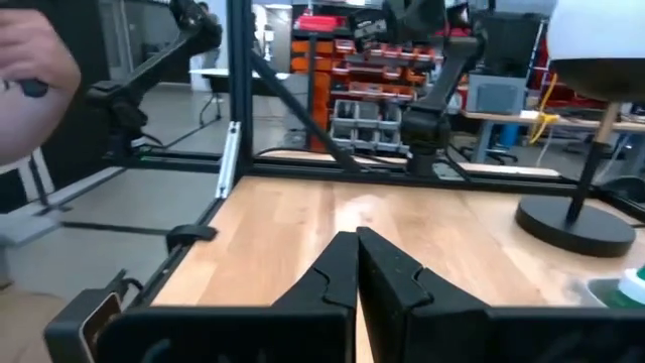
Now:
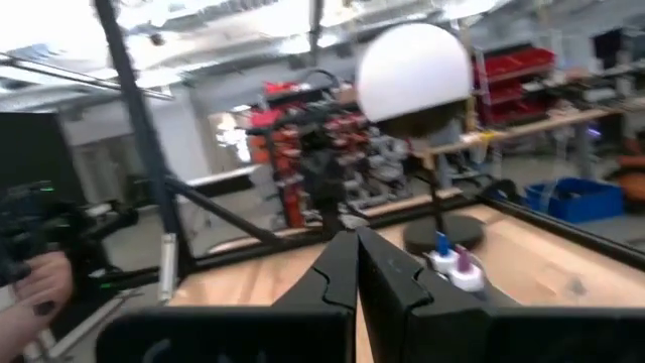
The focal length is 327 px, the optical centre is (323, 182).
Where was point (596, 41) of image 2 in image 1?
out of view
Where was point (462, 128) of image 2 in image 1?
[523, 101]
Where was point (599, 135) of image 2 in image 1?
out of view
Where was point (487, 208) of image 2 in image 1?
[610, 206]
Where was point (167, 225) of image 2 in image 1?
[235, 111]
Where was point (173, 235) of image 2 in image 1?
[238, 124]
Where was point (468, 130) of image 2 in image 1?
[526, 105]
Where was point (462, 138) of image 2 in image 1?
[521, 112]
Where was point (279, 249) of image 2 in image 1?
[354, 178]
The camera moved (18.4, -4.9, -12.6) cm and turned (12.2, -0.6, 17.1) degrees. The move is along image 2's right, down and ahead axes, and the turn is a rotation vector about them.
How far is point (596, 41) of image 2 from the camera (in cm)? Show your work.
Match in image 1: out of view, so can't triangulate
Estimated depth ≈ 345.1 cm
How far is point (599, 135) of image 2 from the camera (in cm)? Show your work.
Match in image 1: out of view, so can't triangulate
Estimated depth ≈ 303.8 cm
